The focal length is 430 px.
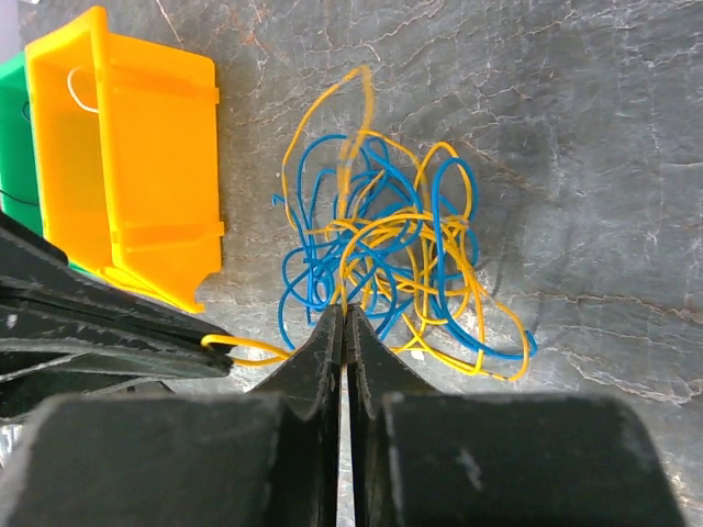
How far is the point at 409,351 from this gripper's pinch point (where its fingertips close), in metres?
0.081

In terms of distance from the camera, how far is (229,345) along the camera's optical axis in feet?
0.419

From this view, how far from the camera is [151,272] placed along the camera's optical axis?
263 mm

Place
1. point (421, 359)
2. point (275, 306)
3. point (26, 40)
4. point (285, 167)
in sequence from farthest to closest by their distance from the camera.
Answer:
point (26, 40), point (275, 306), point (285, 167), point (421, 359)

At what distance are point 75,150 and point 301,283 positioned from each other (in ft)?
0.682

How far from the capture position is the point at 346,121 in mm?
226

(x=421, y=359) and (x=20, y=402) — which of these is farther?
(x=421, y=359)

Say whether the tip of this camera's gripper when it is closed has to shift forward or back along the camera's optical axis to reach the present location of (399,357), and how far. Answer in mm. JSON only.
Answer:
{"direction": "back", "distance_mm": 52}

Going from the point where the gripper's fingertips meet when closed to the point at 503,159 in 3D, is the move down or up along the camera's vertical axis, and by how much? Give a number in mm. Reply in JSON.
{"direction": "up", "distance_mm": 61}

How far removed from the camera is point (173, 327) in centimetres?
11.6

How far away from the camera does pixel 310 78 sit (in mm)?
238

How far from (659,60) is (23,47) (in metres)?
0.681

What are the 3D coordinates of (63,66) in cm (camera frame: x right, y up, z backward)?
(-19.6, 13.6, -29.1)

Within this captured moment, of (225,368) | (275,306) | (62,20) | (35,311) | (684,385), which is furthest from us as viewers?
(62,20)

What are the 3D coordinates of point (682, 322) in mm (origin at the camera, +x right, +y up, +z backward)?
(114, -20, -145)

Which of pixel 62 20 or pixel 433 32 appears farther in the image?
pixel 62 20

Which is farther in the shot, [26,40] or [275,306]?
[26,40]

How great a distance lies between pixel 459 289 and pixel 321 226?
0.092 metres

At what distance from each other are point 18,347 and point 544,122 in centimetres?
18.2

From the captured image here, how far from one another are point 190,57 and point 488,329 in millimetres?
244

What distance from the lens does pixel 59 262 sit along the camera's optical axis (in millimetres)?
109

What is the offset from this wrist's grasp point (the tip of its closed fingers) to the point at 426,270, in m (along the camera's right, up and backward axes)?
(0.038, 0.015, -0.048)

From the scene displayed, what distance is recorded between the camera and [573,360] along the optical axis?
16.9 cm

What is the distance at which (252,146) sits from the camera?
0.908 feet

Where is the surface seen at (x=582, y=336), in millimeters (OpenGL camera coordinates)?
(91, -28, -166)

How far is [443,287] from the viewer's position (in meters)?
0.180
